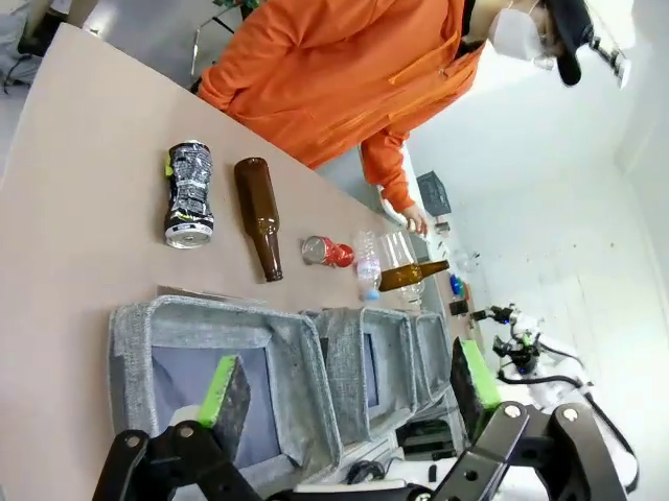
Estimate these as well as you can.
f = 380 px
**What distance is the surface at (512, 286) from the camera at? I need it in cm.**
around 314.4 centimetres

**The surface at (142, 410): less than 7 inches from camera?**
no

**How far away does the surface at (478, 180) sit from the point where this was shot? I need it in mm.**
around 3052 millimetres

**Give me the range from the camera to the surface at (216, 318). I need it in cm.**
around 43.8 centimetres

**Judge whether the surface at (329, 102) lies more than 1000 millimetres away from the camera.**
no

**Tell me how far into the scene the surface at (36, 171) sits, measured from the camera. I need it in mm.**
around 292 millimetres

